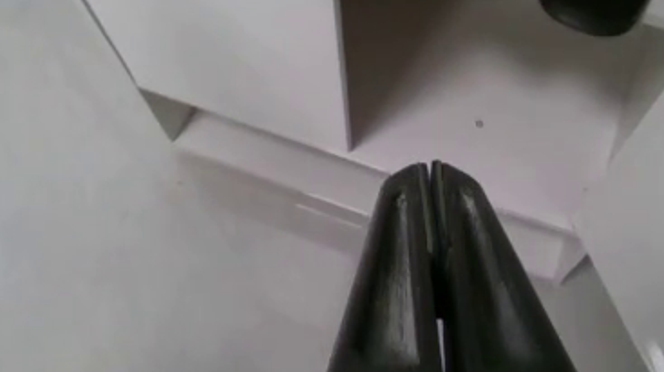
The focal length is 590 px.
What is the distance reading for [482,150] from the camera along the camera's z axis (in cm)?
66.1

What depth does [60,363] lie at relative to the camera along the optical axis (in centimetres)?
72.7

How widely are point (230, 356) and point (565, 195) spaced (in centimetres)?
43.1

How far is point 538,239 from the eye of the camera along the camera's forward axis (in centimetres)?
71.4

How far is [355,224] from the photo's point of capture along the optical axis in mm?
753

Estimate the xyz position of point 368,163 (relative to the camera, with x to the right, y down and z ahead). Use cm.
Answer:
(4.3, -2.5, 67.1)

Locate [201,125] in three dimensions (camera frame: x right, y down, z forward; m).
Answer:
(-0.175, -0.082, 0.830)

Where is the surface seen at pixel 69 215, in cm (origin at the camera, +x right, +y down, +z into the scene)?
(-35.2, 4.1, 83.1)

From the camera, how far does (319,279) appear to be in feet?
2.419

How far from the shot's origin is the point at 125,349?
0.726 meters

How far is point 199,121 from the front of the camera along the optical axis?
0.832 meters

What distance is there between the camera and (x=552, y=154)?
645 mm

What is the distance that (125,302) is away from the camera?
0.757 metres
